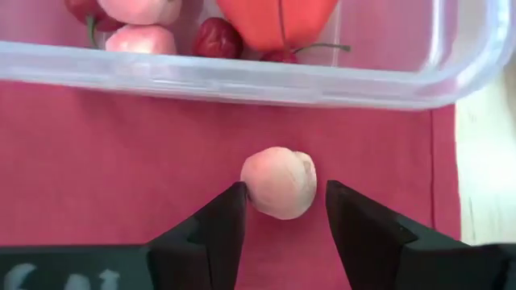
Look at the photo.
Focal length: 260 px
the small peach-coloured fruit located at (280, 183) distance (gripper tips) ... 0.6 cm.
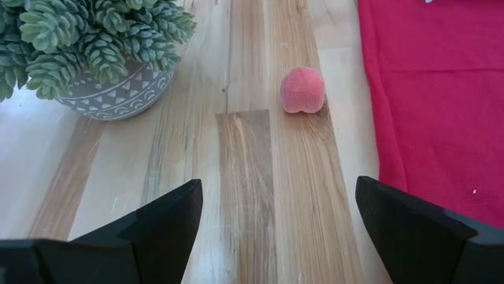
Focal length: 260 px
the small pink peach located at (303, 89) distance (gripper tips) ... 8.6 cm.
